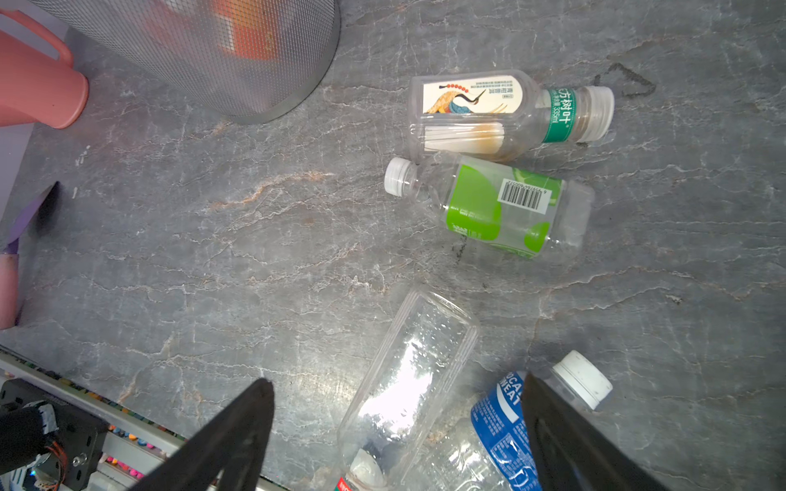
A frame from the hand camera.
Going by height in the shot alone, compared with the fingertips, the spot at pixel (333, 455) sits lower.
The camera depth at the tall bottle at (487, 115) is 8.5 inches.
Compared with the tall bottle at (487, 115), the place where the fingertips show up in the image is lower.
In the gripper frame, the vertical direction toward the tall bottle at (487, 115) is up.
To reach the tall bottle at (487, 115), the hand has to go right.
